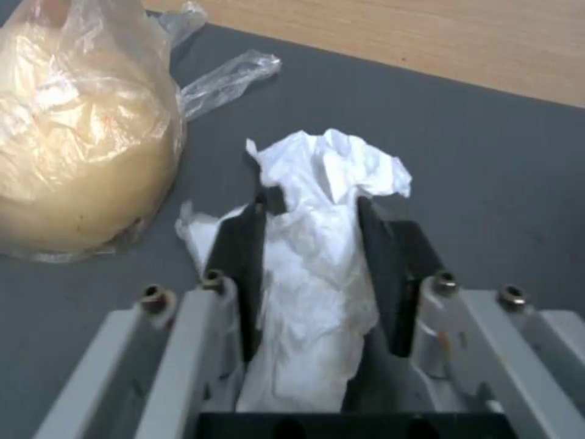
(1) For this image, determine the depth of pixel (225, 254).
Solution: 9.6 cm.
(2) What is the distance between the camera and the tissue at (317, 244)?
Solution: It's roughly 12.5 cm from the lens.
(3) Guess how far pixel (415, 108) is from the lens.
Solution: 22.0 cm.
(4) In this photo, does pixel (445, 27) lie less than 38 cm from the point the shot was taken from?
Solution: Yes.
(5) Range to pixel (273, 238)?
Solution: Estimated at 13.0 cm.
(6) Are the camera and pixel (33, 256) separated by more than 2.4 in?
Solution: Yes.
